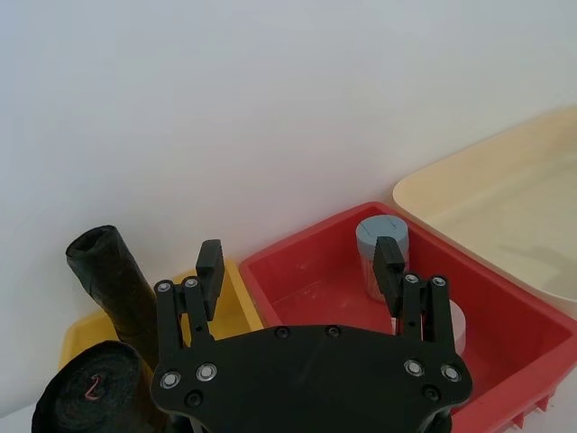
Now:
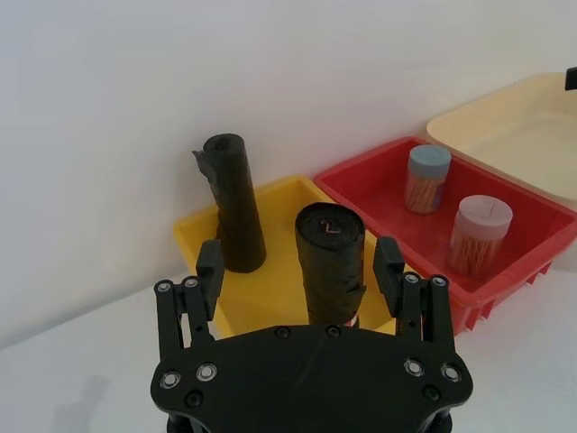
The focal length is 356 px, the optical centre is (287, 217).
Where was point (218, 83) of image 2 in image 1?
[82, 171]
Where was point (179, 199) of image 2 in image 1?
[66, 301]
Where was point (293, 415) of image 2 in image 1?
on the gripper
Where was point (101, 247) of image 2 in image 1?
out of view
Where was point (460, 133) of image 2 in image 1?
[452, 190]
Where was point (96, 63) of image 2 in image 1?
out of view
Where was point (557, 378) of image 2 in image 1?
out of view
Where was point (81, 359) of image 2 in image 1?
out of view
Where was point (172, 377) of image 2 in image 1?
on the gripper
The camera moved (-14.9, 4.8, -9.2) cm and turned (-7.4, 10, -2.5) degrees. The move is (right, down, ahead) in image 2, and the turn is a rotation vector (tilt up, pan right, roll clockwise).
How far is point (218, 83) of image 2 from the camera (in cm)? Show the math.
Same point in image 1: (82, 171)
Lens distortion: small
Corrected for the turn = (82, 171) rotated by (7.4, -10, 2.5) degrees = (-15, 102)
Shift in x = -15 − 218 = -233 px
Pixels from centre = -15 − 287 = -302 px
Depth = (focal length × move right − pixels from centre × move ahead) / shift = (356 × (-14.9) − (-302) × (-9.2)) / (-233) = (-5304.4 − 2778.4) / (-233) = -8082.8 / (-233) = 34.7 cm
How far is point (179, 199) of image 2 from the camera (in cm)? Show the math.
Same point in image 1: (66, 301)
Lens distortion: small
Corrected for the turn = (66, 301) rotated by (7.4, -10, 2.5) degrees = (-28, 250)
Shift in x = -28 − 179 = -207 px
Pixels from centre = -28 − 287 = -315 px
Depth = (focal length × move right − pixels from centre × move ahead) / shift = (356 × (-14.9) − (-315) × (-9.2)) / (-207) = (-5304.4 − 2898) / (-207) = -8202.4 / (-207) = 39.6 cm
